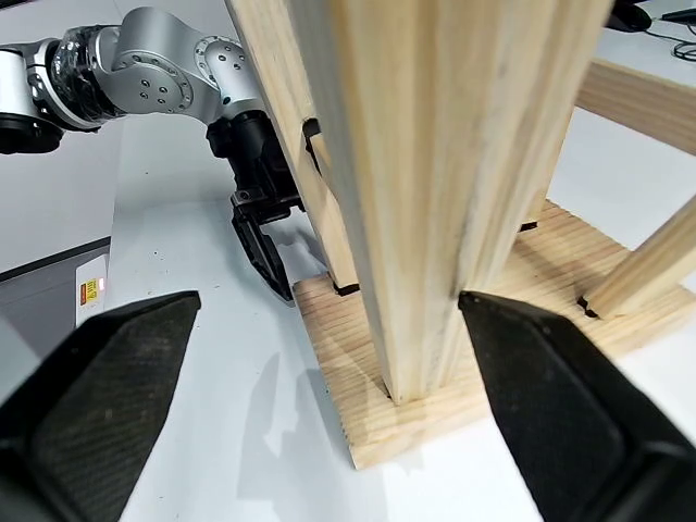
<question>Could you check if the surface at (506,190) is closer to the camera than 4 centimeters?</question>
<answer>no</answer>
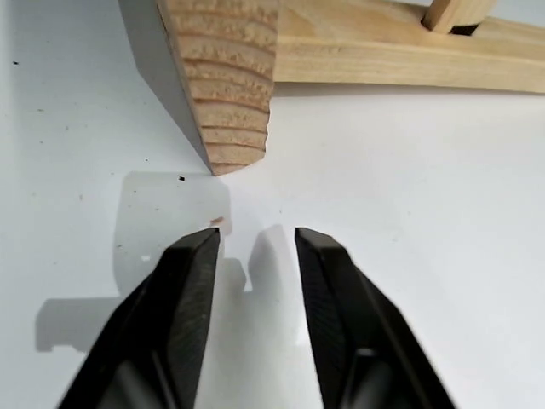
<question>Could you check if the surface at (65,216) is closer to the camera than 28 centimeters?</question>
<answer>yes</answer>
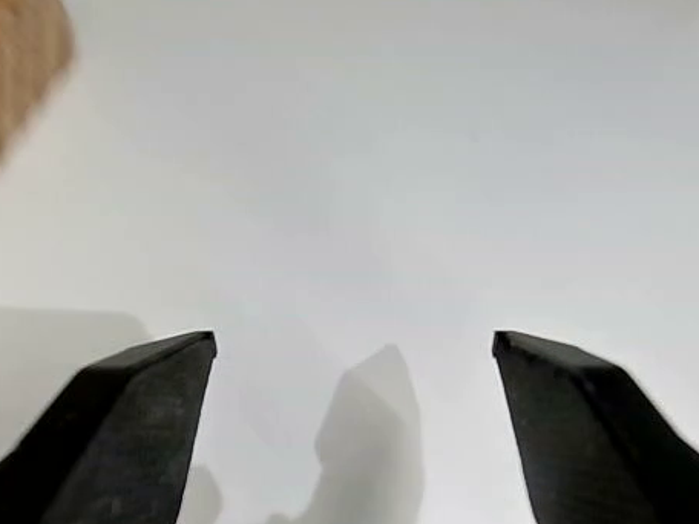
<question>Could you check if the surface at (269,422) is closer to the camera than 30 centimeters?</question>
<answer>yes</answer>
